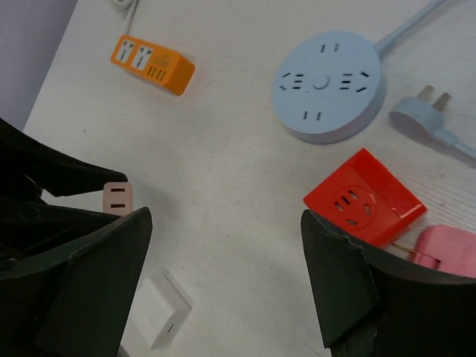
**If the two were slid sideways, each keeping its distance from the camera, until they overlapped in the picture, which of the orange power strip at (159, 65) or the red adapter at (362, 198) would be on top?
[1] the red adapter
[2] the orange power strip**
1

**Compared with the red adapter at (362, 198), does the orange power strip at (159, 65) need the focus ring turned more toward infinity?
[1] no
[2] yes**
2

**In a left-to-right mirrored copy of this picture, which half holds the orange power strip at (159, 65): right or left?
[1] left
[2] right**
2

**If the image were flipped so that left becomes right, which side of the red adapter at (362, 198) would the orange power strip at (159, 65) be on, right or left?
[1] right
[2] left**
1

**Scanning this image left to right, as in English, would you reach the red adapter at (362, 198) after or before the centre?
[1] after
[2] before**
1

